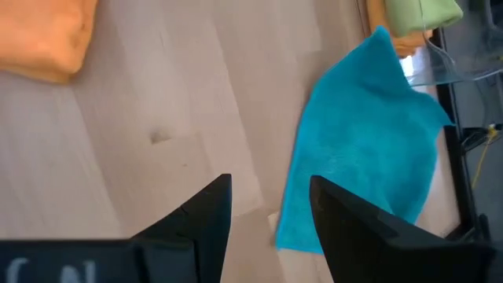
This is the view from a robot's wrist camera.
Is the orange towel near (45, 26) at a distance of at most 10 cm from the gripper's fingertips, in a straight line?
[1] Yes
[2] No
2

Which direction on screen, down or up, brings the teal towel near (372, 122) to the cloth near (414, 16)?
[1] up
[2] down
1

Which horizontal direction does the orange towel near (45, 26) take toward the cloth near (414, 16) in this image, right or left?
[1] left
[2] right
2

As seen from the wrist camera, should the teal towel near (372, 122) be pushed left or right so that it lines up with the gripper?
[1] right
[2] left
2

